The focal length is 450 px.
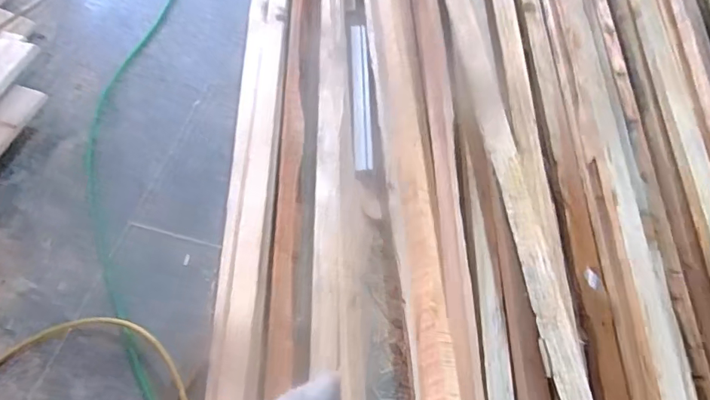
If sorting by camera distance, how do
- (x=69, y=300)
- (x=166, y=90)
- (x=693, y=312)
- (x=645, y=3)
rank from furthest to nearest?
(x=166, y=90), (x=645, y=3), (x=69, y=300), (x=693, y=312)

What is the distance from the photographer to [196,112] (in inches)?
33.31

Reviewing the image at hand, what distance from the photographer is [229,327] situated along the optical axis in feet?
2.055

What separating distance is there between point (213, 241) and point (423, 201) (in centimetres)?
34.4

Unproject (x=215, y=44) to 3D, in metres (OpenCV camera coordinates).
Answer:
(-0.285, -0.318, 0.919)

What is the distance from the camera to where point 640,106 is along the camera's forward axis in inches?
26.47

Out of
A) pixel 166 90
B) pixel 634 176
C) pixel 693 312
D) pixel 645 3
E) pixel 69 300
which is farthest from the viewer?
pixel 166 90

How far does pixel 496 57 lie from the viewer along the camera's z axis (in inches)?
30.38

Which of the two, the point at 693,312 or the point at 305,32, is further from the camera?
the point at 305,32

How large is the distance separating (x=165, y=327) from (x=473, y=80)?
1.994 ft

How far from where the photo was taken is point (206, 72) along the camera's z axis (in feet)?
2.906

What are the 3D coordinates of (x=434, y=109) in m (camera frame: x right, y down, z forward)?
(0.130, -0.148, 0.734)

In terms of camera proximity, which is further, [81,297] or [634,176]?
[81,297]

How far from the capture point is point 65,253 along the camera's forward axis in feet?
2.337

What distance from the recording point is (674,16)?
71.4 centimetres

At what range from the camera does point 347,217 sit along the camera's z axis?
2.363 feet

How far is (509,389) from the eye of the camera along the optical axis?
0.527m

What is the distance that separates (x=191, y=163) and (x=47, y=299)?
0.993ft

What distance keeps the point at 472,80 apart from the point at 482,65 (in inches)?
1.25

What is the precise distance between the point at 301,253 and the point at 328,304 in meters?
0.091

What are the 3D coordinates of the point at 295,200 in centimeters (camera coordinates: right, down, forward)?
(-9.7, 0.1, 73.1)

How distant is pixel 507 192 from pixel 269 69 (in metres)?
0.497

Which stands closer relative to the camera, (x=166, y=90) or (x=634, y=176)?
(x=634, y=176)
